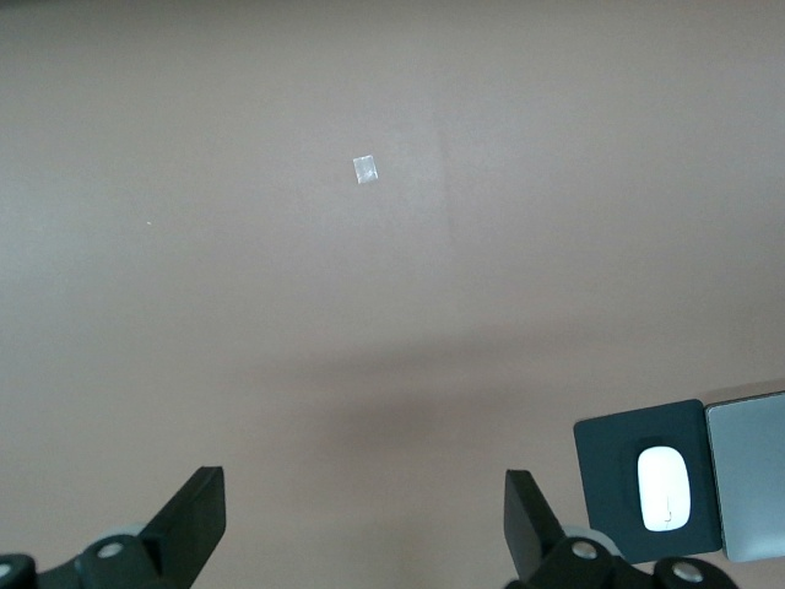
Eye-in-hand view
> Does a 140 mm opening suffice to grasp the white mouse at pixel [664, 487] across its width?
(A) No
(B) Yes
B
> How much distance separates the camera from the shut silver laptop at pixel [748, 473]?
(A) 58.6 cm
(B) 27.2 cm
A
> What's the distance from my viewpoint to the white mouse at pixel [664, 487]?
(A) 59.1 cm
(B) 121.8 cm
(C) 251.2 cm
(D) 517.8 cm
A
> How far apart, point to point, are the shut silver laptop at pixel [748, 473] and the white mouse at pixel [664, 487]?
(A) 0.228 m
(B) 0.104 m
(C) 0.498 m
B
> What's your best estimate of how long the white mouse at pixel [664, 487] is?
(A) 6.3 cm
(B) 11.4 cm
B
